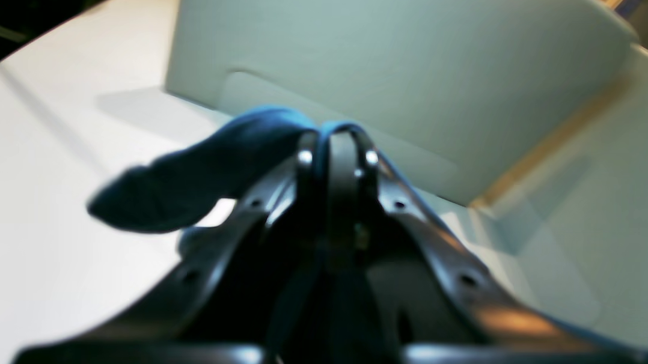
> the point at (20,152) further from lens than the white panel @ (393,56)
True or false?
False.
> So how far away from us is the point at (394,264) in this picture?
8.0 centimeters.
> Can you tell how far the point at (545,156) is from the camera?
75.4 centimeters.
